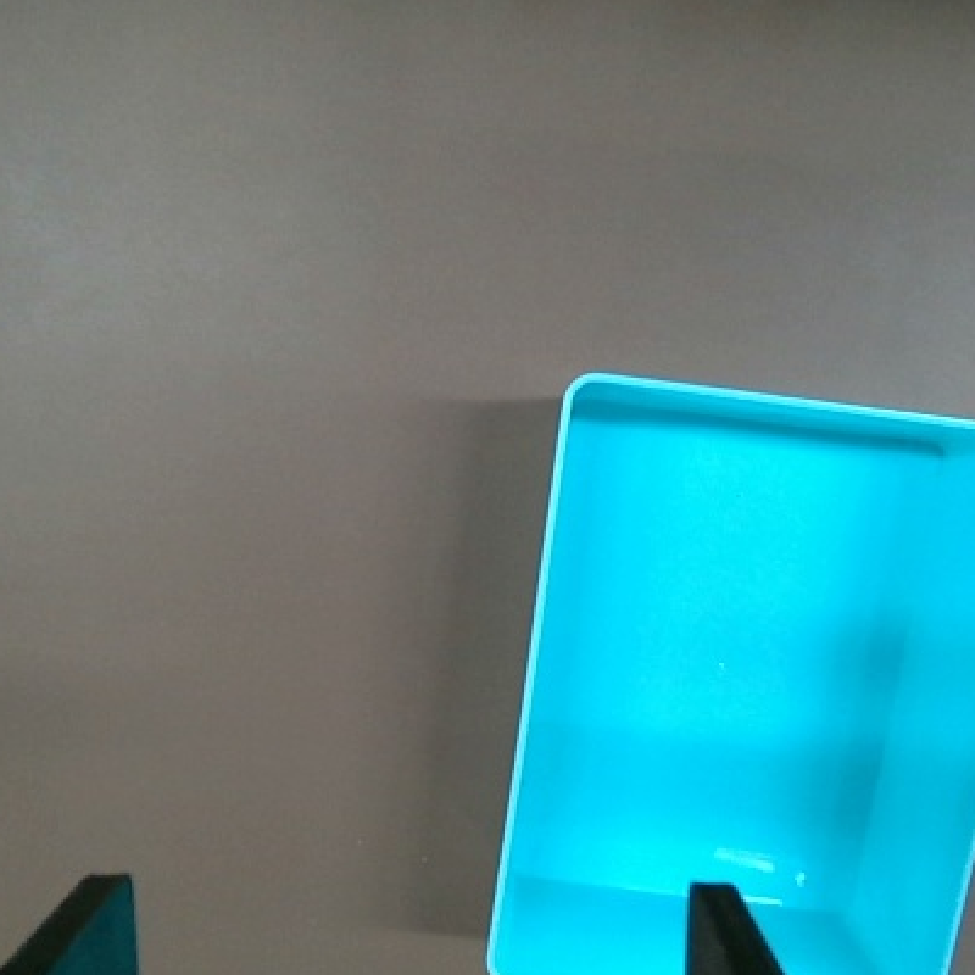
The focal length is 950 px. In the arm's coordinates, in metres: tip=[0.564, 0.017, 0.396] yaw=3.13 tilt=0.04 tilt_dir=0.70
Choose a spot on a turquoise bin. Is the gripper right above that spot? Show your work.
Turquoise bin: at (786, 593)
Where the gripper would land: (476, 564)
Error right in the image ~ 0.184 m
Error up in the image ~ -0.018 m
Image right, in the arm's axes = (cos(yaw), sin(yaw)) = (cos(3.13), sin(3.13)) = (-1.000, 0.012)
Image up, in the arm's axes = (-sin(yaw), cos(yaw)) = (-0.012, -1.000)
Move = error right * image right + error up * image up = 0.184 * (-1.000, 0.012) + (-0.018) * (-0.012, -1.000) = (-0.184, 0.020) m
New position = tip + move = (0.564, 0.017) + (-0.184, 0.020) = (0.380, 0.037) m
Distance to move = sqrt((-0.184)**2 + 0.020**2) = 0.185 m
Lined up (within 0.02 m)? 0.185 >= 0.02, so no
